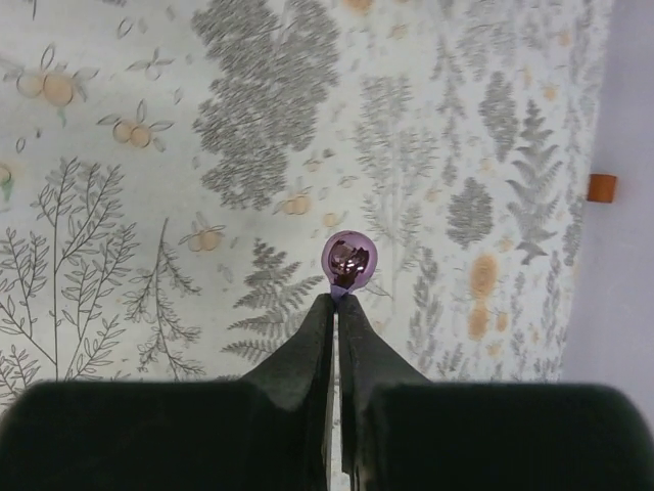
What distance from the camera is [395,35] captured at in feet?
0.98

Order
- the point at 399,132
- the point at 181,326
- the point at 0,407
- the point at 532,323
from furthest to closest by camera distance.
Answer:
1. the point at 532,323
2. the point at 399,132
3. the point at 181,326
4. the point at 0,407

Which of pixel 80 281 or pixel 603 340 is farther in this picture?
pixel 603 340

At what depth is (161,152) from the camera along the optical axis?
8.59 inches

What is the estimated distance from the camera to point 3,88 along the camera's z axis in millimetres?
180

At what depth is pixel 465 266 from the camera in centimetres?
36.9

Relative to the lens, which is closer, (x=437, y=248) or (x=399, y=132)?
(x=399, y=132)

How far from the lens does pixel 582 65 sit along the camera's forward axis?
17.73 inches

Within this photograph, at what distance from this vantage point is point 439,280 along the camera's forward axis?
1.153 feet

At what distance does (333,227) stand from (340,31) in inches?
4.74

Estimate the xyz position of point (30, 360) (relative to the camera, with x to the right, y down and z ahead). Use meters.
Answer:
(-0.130, 0.050, 0.194)

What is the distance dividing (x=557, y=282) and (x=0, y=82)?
0.49m

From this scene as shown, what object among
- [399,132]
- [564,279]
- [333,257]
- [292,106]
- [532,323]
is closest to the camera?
[333,257]

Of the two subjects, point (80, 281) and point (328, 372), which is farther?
point (80, 281)

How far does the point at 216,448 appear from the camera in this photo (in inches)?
1.20

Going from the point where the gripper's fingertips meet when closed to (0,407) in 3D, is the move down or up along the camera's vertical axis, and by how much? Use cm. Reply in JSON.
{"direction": "down", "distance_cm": 4.9}

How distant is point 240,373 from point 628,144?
0.48 metres

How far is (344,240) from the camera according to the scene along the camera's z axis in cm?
14.5

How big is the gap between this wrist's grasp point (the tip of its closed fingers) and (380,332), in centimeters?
17.9

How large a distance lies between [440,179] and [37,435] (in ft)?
1.09

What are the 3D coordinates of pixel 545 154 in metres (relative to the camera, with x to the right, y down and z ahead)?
(0.214, -0.089, 0.426)

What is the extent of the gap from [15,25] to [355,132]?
178mm

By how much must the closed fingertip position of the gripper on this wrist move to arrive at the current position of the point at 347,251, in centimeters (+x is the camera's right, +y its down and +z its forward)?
(0.3, -1.8, -0.7)

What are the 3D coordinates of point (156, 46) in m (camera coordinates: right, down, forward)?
(-0.081, -0.094, 0.211)

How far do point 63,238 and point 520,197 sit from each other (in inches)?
14.45

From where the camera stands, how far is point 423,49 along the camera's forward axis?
0.31m

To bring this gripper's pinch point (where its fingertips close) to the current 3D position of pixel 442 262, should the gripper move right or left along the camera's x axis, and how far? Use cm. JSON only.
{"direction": "right", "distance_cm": 8.9}
